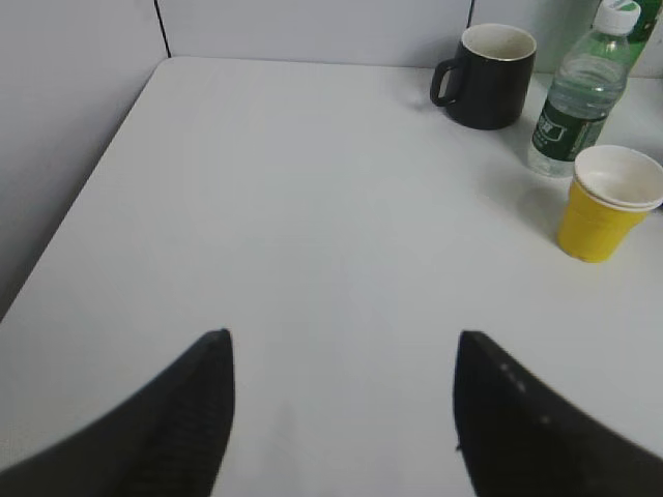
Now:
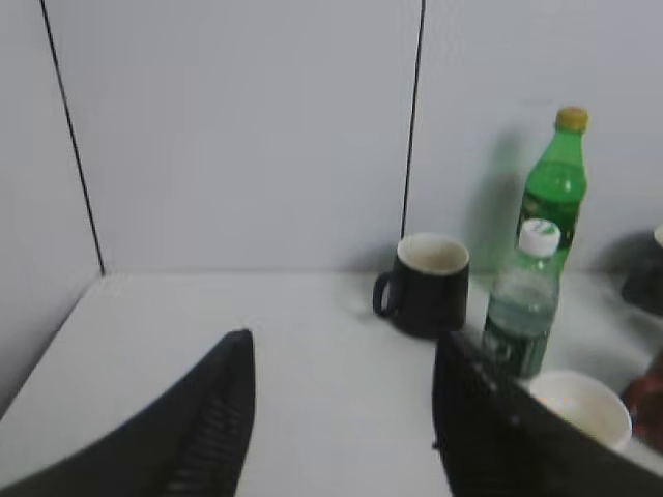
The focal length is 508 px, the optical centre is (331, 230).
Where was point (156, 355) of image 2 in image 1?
[226, 129]
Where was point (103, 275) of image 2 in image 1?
[169, 57]
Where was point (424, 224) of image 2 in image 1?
[491, 18]
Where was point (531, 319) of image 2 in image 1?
[592, 102]
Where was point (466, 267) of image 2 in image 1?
[532, 57]
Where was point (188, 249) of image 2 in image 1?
[248, 33]
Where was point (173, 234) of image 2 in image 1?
[234, 16]
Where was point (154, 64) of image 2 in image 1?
out of view
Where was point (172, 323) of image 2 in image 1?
[237, 103]
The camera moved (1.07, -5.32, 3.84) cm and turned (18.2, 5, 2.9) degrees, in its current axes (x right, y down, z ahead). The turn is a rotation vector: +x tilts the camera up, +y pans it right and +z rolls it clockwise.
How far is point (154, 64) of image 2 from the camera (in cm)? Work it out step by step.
In image 1: out of view, so can't triangulate
Depth by eye ≈ 55.9 cm
